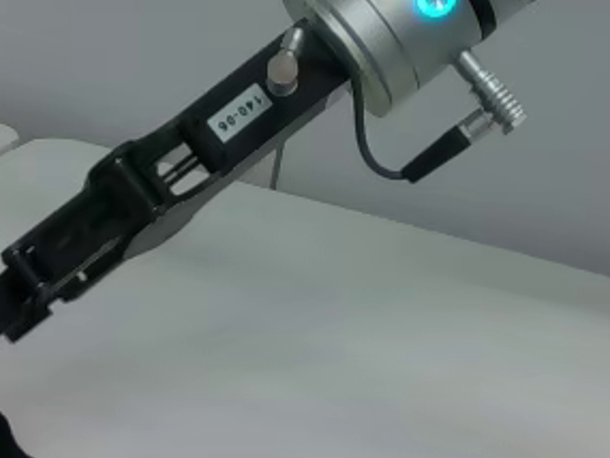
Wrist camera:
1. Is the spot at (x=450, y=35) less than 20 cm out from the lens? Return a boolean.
False
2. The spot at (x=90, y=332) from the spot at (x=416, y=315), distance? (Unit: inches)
7.2 in
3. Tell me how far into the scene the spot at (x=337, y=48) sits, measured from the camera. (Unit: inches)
17.7 in
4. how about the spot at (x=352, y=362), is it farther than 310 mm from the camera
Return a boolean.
True
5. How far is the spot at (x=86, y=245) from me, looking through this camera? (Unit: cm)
46.0 cm
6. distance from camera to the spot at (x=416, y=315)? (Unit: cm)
68.9 cm
